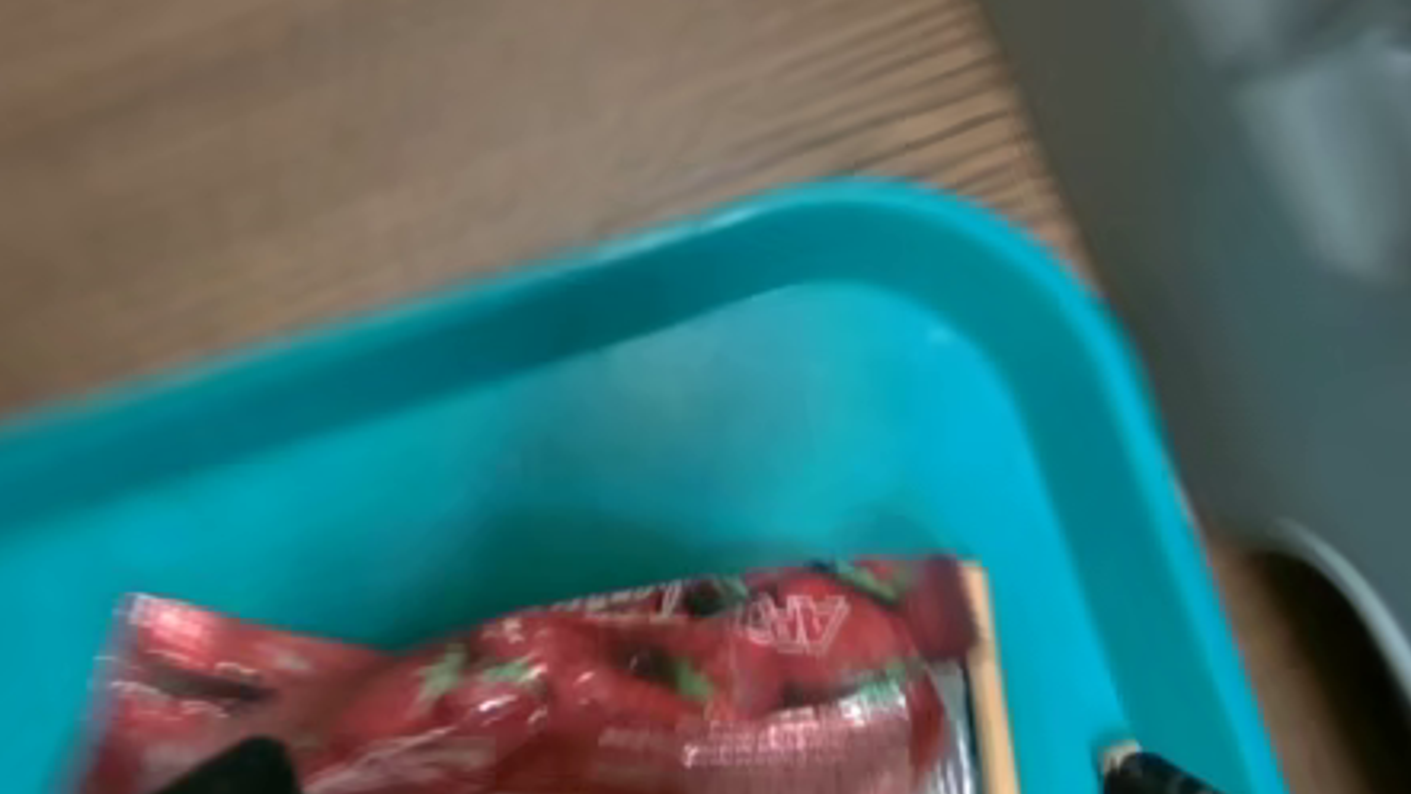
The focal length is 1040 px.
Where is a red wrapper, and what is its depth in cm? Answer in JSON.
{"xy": [689, 734], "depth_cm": 14.8}
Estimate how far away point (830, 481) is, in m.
0.176
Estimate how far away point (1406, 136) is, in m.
0.121
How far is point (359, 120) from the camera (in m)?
0.177
